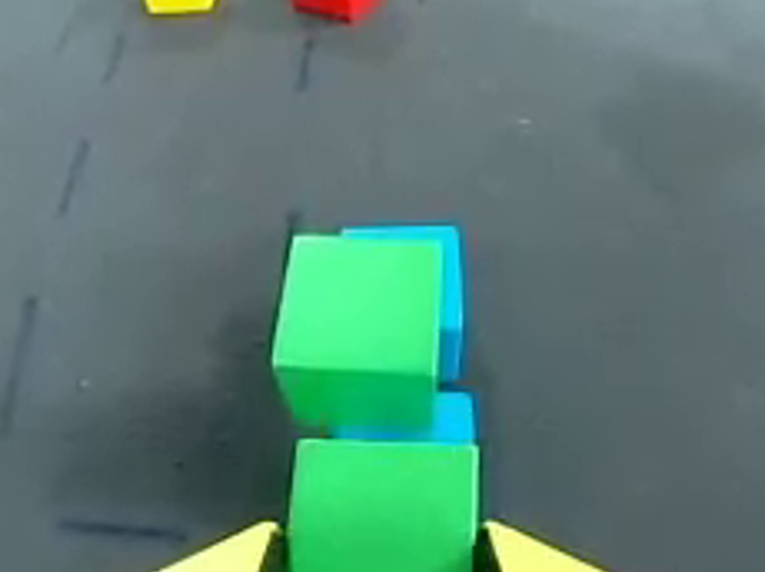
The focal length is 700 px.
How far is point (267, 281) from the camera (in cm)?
20.7
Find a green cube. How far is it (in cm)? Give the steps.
Pixel: (380, 523)
Edges: (287, 535), (477, 535)
Size in the image = 477 − 287 = 190 px
Actual size ≈ 3.0 cm
Distance from the camera = focal length × actual size / size in the image = 700 × 3.0 / 190 = 11.1 cm
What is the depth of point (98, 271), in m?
0.212
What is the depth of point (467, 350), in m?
0.191
